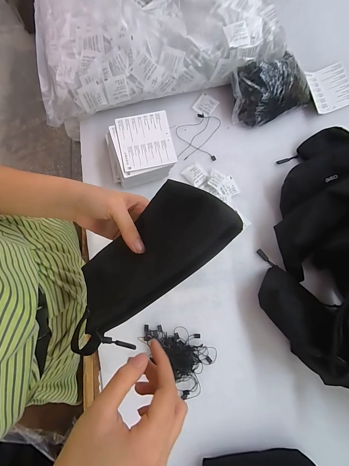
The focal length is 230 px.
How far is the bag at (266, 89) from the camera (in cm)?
44.3
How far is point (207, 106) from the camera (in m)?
0.47
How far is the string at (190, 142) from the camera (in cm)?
46.4
